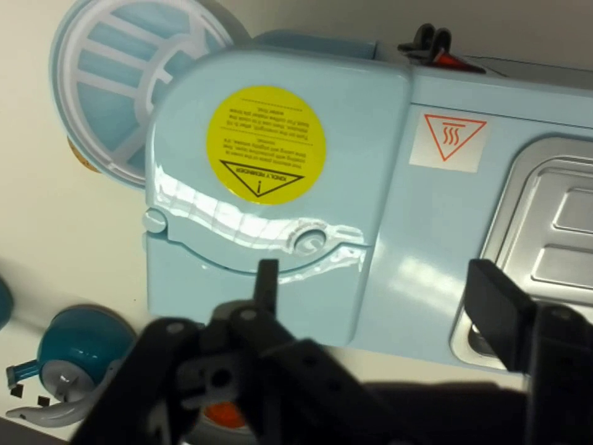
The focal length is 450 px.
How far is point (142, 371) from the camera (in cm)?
9.8
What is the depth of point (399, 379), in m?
0.532
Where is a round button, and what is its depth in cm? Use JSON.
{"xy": [311, 241], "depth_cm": 26.4}
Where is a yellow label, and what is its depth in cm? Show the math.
Position in the image: (267, 145)
Edge pixels: (206, 145), (325, 145)
Size in the image = 325 - 206 = 119 px
Real size ≈ 6.5 cm
Depth = focal length × real size / size in the image = 450 × 6.5 / 119 = 24.6 cm
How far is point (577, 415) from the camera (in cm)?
7.8
